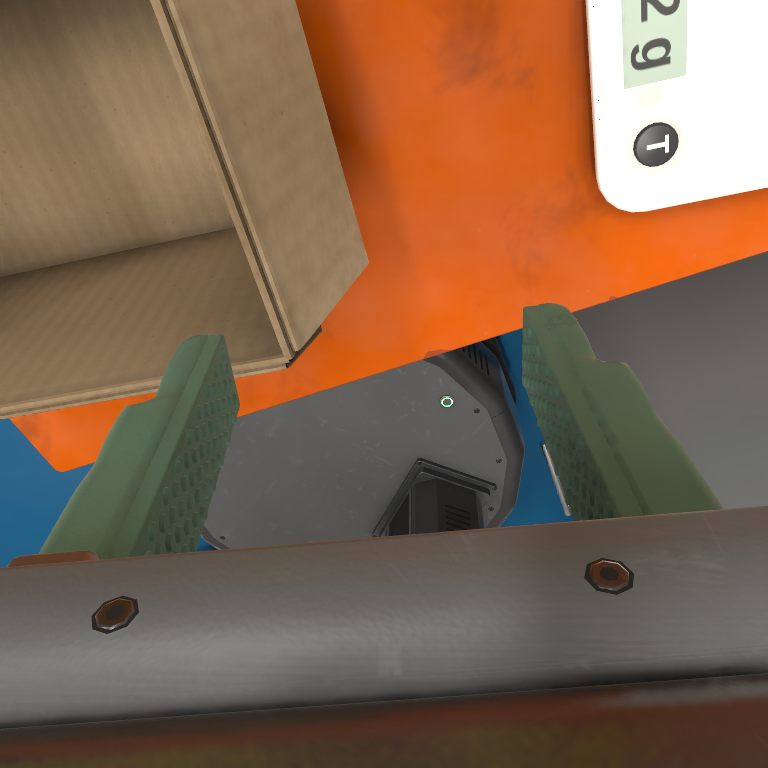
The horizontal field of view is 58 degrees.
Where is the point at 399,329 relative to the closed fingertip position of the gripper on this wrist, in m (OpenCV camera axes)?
(0.010, -0.023, 0.205)

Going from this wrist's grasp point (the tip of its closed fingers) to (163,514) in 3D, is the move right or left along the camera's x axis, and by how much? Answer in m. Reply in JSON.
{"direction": "left", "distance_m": 0.034}

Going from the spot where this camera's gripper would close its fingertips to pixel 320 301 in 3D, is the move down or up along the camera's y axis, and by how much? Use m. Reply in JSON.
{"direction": "up", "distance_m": 0.021}

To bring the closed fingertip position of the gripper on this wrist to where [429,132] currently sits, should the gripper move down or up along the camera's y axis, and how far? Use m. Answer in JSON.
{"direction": "up", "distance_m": 0.106}

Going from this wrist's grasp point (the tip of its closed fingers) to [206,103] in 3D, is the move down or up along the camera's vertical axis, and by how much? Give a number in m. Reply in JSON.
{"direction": "up", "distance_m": 0.066}

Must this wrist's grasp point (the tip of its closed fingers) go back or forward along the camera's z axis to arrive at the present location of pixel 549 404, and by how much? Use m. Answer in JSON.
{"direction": "back", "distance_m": 0.029}

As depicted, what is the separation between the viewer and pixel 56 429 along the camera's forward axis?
41.9cm

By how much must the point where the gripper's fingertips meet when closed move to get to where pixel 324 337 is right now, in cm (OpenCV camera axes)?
(-3.0, -1.9, 21.0)

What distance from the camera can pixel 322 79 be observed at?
0.30 meters

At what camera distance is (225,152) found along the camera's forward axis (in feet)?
0.61

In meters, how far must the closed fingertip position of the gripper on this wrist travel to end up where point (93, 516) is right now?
0.08

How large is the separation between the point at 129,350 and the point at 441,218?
15.9cm

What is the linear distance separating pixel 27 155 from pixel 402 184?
172 mm

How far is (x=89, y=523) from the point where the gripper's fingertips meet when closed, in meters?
0.08

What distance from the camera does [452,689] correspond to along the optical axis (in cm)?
6.2

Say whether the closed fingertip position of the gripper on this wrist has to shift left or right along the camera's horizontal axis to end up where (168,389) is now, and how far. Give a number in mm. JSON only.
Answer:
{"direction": "left", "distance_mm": 41}

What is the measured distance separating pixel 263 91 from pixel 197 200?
138 millimetres

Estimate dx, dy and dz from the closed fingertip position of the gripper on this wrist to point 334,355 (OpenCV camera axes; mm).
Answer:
(-25, -9, 217)

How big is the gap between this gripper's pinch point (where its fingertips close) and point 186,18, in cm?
9.6

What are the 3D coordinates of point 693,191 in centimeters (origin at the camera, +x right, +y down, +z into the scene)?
(13.5, -8.4, 30.2)
